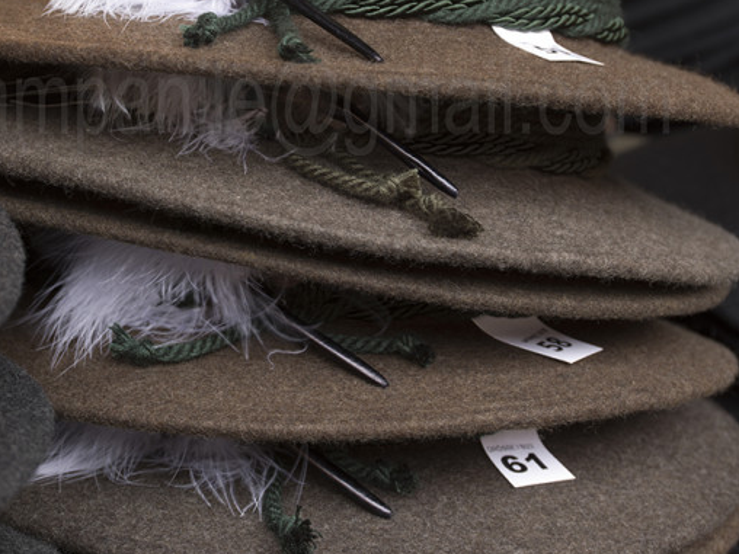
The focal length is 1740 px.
1. Please report the distance between the lens and the spot at (300, 221). Reply in plain English.
Close to 21.1 in.
2. How far from the camera would you say the gray felt hat at (325, 215) is? Reply in plain English.
It's about 21.4 in away.
3. How far is the green felt hat at (432, 521) from me, looking through this camera? Reply in plain English.
About 22.9 in.
